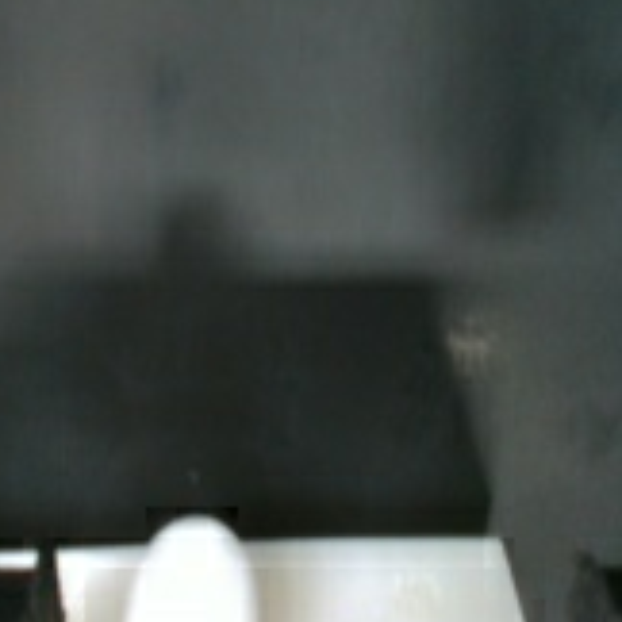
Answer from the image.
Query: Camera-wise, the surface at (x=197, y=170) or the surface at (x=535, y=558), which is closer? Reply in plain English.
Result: The surface at (x=197, y=170) is closer to the camera.
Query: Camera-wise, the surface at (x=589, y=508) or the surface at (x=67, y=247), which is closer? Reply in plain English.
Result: The surface at (x=67, y=247) is closer to the camera.
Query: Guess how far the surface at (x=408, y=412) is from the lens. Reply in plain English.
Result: Looks like 11.1 centimeters.
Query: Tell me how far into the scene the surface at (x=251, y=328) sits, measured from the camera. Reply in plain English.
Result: 10.2 centimeters, roughly.
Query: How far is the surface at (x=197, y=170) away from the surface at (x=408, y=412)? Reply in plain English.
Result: That's roughly 4.6 centimeters.
